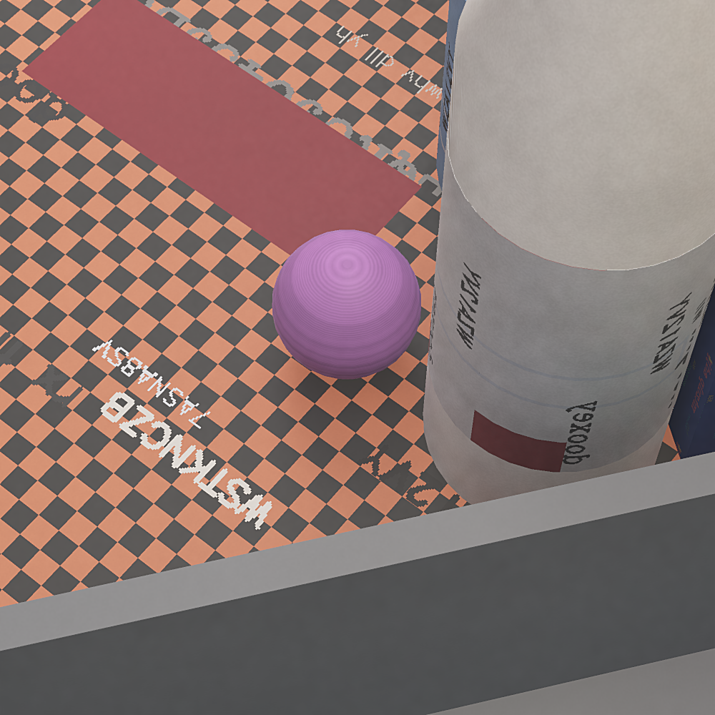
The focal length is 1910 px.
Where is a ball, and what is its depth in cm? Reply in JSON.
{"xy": [346, 304], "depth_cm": 57.9}
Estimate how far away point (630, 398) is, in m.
0.523
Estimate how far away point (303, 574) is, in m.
0.453
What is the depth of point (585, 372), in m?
0.504
